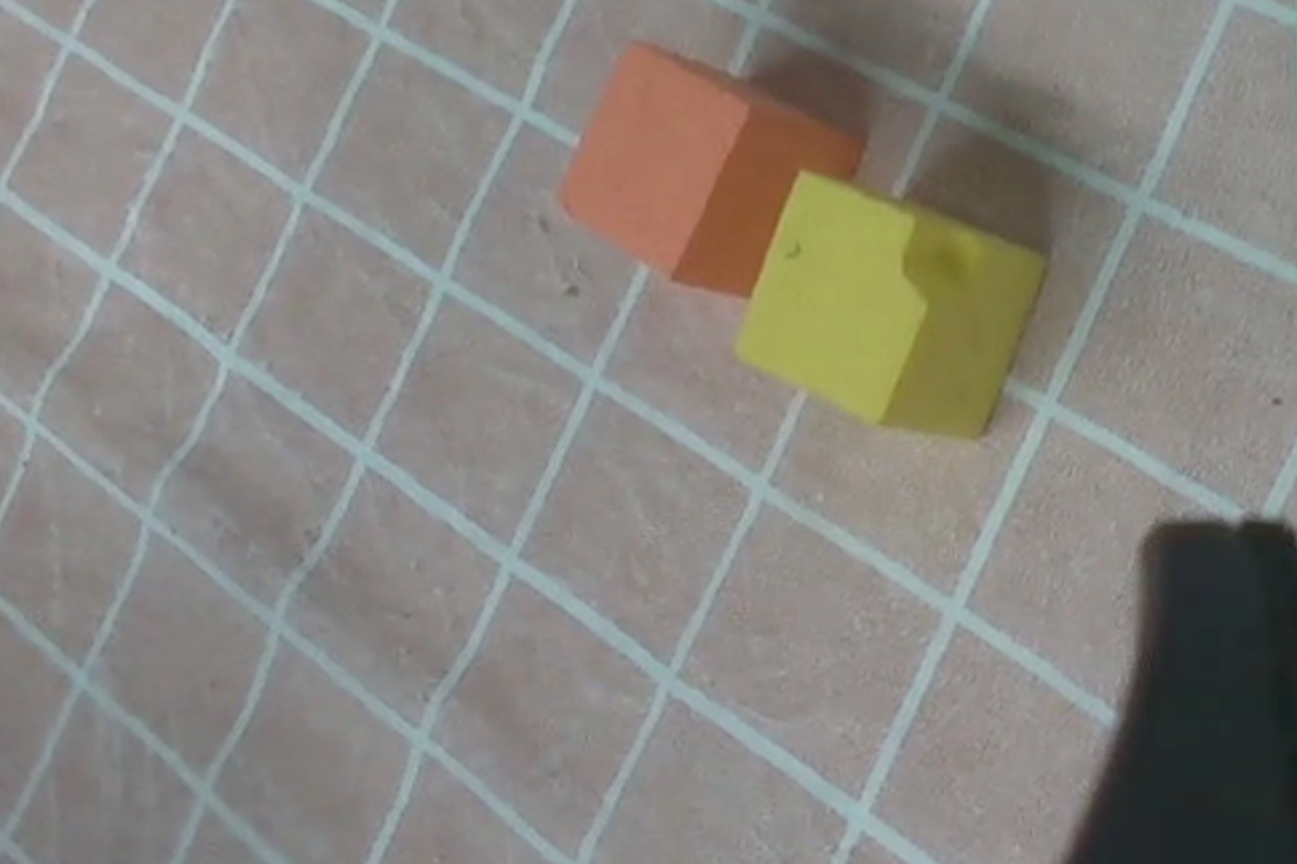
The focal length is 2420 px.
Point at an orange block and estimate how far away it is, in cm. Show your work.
Location: (696, 148)
Edges: (660, 273), (751, 85)
Apparent span = sqrt((751 - 660)^2 + (273 - 85)^2) = 209 px
Physical span: about 3.7 cm
Distance from the camera = focal length * physical span / apparent span = 2420 * 3.7 / 209 = 42.8 cm
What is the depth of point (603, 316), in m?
0.486
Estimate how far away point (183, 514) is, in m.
0.538
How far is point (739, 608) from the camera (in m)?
0.453
